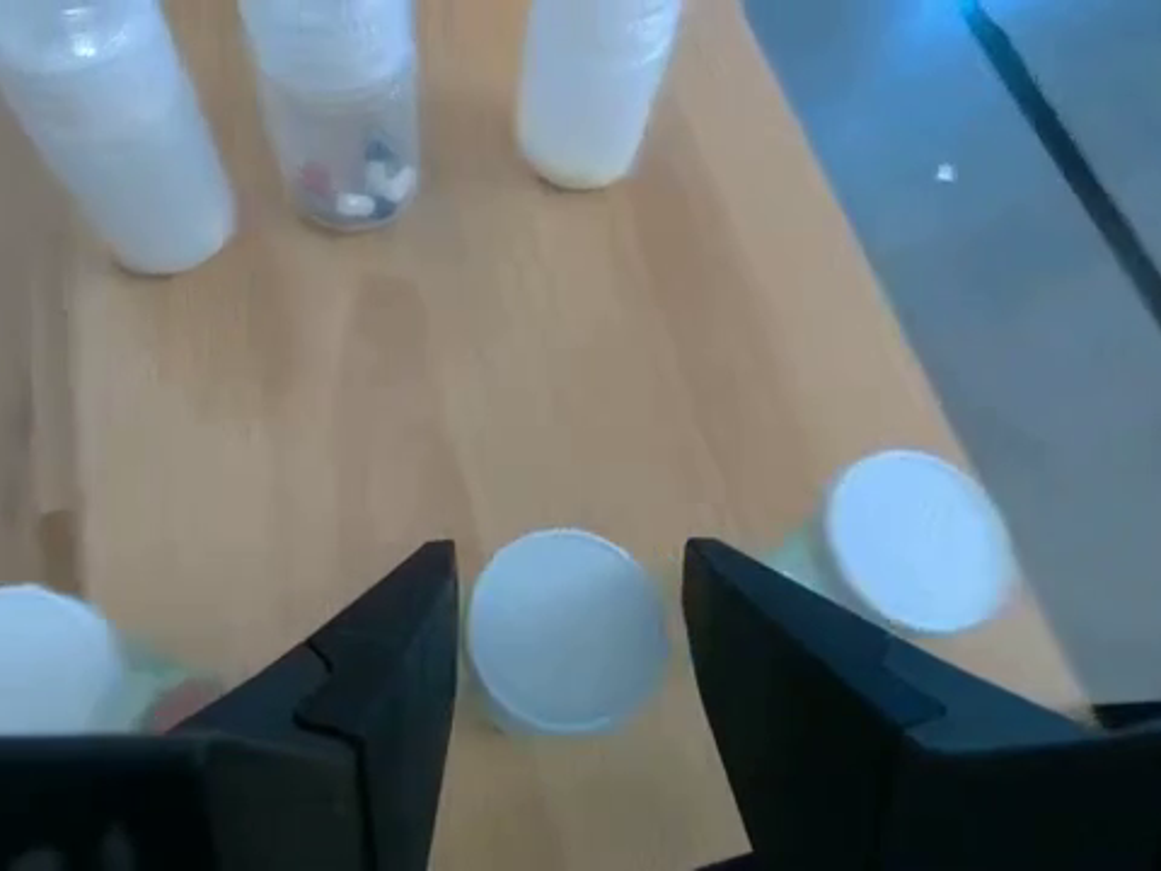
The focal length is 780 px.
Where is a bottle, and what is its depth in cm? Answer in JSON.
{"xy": [76, 56], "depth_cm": 13.2}
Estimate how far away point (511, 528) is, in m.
0.169
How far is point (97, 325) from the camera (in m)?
0.180
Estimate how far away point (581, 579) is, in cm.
10.1
